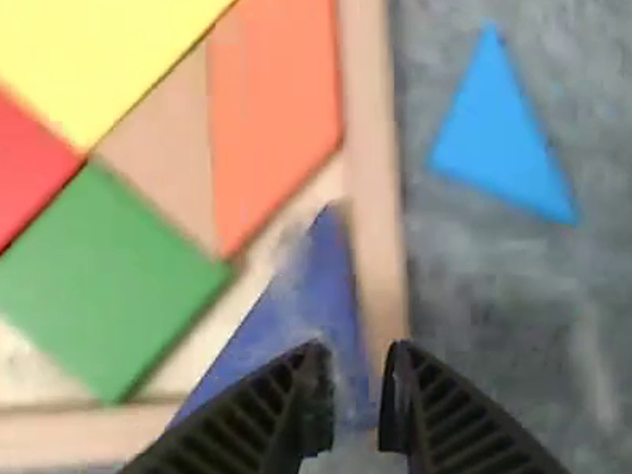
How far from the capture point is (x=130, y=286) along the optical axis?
0.146 meters

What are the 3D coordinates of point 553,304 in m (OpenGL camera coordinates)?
(0.053, -0.015, -0.157)

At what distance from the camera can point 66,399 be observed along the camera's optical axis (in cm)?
15.3

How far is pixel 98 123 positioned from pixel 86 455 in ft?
0.216

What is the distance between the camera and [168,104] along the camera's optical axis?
0.496 ft

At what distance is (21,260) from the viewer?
14.7 centimetres

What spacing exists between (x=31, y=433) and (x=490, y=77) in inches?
4.63

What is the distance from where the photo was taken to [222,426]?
0.105 metres

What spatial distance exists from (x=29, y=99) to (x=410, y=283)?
8.7cm

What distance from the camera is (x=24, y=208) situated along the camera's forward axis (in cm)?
14.7

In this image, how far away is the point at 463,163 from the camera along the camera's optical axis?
150mm

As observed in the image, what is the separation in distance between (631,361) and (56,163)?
0.129m

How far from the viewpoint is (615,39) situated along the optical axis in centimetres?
16.1

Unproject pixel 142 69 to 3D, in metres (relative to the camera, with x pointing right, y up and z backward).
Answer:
(-0.035, 0.034, -0.151)

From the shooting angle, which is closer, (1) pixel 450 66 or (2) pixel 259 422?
(2) pixel 259 422

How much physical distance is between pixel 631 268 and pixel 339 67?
0.079 metres

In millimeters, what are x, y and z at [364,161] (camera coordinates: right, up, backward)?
(10, 16, -151)

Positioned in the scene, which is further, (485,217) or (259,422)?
(485,217)

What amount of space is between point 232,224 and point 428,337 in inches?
1.94

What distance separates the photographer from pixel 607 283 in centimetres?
15.7
